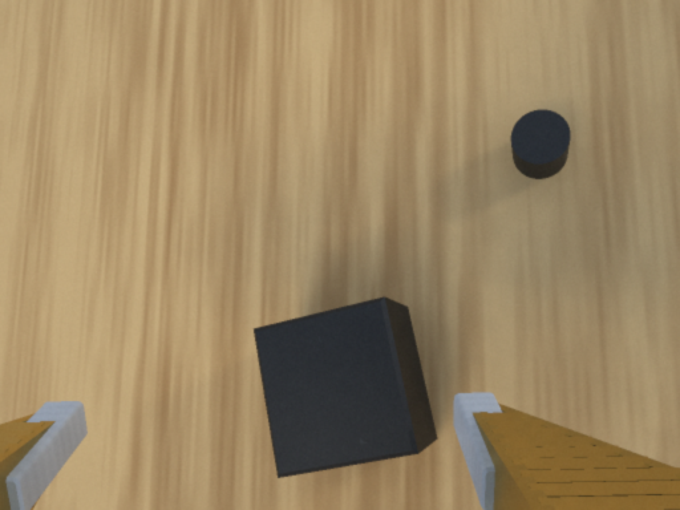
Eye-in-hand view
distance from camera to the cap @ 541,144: 16cm
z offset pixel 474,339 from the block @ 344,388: 2cm
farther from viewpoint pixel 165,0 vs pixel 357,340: pixel 165,0
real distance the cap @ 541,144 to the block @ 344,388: 8cm
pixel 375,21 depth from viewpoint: 20cm
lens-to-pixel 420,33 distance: 19cm
